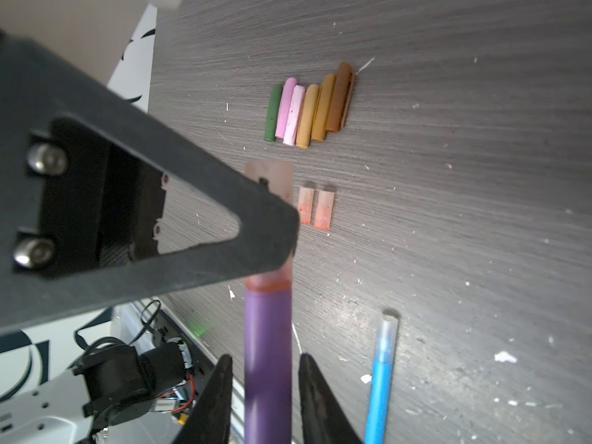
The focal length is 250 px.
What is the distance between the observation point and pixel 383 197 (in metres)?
0.233

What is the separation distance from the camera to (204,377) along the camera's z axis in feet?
1.214

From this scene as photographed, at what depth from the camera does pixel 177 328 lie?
0.425 m

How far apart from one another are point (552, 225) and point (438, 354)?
0.375ft

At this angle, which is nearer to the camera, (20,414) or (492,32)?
(492,32)

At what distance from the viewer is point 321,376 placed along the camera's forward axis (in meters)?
0.081

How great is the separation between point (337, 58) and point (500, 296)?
0.771 feet

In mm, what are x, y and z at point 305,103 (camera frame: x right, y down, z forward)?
(9, -115, 262)

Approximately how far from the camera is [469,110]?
0.198m

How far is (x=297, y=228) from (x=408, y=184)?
0.183m

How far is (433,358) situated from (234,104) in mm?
350

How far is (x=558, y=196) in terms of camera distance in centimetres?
17.4

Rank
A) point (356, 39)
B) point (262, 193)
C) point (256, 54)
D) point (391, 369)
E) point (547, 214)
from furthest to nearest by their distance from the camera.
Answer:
1. point (256, 54)
2. point (356, 39)
3. point (391, 369)
4. point (547, 214)
5. point (262, 193)

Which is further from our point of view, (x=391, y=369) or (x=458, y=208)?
(x=391, y=369)

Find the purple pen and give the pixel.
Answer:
(267, 346)

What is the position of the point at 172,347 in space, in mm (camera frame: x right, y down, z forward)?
(-201, 191, 384)

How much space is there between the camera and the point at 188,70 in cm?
40.8

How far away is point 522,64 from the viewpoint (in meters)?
0.182
